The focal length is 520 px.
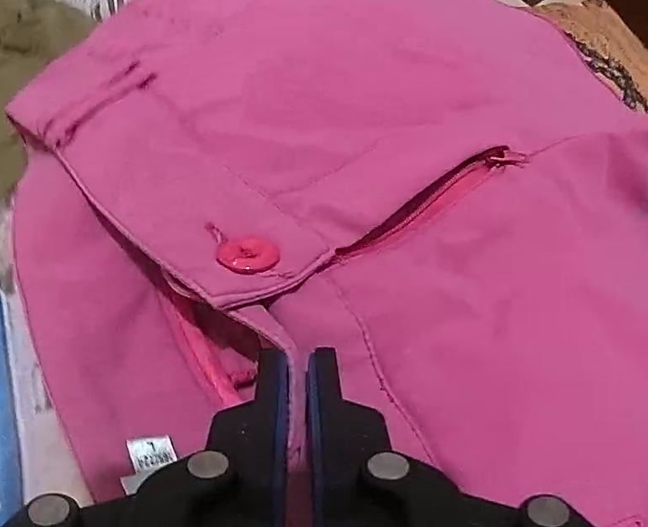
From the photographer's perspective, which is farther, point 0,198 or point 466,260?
point 0,198

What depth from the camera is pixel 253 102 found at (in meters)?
0.18

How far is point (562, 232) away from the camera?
0.17 metres

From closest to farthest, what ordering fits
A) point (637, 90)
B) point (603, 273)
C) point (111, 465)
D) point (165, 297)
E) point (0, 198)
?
point (111, 465) < point (165, 297) < point (603, 273) < point (0, 198) < point (637, 90)

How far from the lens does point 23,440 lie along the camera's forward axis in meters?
0.12

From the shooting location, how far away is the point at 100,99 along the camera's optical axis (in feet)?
0.57

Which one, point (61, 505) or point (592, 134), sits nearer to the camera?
point (61, 505)

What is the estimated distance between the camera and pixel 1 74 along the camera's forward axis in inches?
10.26

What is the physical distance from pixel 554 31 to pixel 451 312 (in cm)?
24.7

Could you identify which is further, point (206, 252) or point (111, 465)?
point (206, 252)

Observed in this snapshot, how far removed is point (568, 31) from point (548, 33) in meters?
0.04

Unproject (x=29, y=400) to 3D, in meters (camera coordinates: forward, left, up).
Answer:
(0.128, 0.084, -0.041)

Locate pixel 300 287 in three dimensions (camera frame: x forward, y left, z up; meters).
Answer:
(0.145, 0.007, -0.007)

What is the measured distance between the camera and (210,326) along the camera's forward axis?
139 mm

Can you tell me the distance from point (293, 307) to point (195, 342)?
29mm

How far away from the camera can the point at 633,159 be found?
0.694 ft

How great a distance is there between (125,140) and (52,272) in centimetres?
5.2

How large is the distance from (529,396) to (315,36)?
165 mm

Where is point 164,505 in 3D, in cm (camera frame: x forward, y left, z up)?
(6.8, 2.3, -3.6)

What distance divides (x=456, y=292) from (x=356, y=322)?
1.35 inches

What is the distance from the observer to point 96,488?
110 mm

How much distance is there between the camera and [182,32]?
19.9 centimetres

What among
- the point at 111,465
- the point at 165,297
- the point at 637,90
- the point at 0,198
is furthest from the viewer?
the point at 637,90
